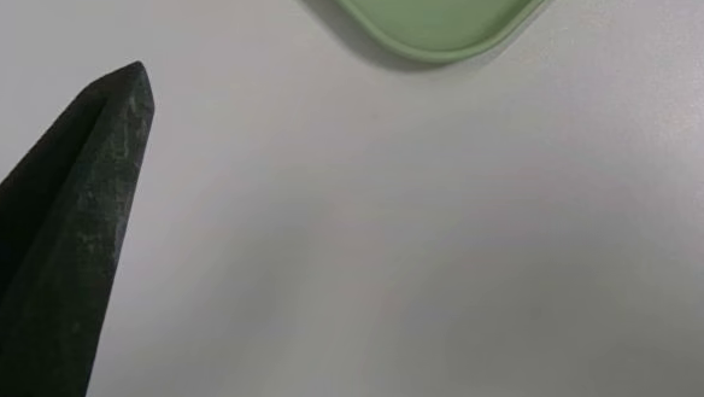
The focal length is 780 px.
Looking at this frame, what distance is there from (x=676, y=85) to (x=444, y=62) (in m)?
0.085

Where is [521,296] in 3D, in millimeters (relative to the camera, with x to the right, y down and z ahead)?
(59, 33, 271)

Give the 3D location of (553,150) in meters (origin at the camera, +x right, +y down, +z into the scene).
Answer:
(0.071, -0.017, 0.271)

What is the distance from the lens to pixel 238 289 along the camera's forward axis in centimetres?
27.0

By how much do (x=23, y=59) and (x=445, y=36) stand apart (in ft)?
0.482

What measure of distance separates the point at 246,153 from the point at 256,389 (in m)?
0.079

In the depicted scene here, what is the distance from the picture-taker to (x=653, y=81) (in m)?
0.272

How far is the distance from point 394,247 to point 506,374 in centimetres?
5.7

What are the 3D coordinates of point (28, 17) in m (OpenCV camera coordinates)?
(-0.113, -0.063, 0.270)

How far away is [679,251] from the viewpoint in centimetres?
27.1

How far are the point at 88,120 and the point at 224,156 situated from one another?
164mm

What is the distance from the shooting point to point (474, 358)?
27.0 centimetres

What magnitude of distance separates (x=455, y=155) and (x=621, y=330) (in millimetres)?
83

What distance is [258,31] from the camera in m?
0.271

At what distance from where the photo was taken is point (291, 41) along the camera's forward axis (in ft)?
0.890

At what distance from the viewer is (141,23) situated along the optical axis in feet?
0.888

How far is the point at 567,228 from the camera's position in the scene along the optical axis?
0.271m

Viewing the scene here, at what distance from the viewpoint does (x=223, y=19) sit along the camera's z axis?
0.271m
